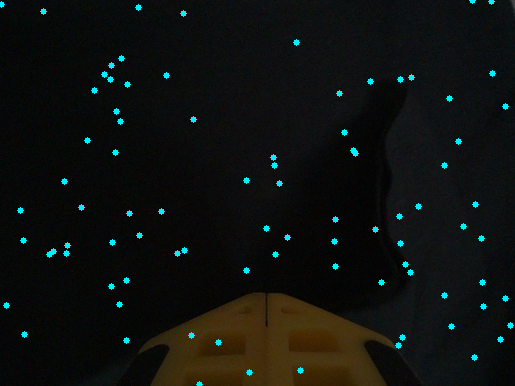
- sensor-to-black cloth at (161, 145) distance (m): 0.097
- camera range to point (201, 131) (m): 0.102
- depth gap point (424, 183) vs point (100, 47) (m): 0.048
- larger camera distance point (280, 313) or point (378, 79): point (378, 79)
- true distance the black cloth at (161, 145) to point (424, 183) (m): 0.111
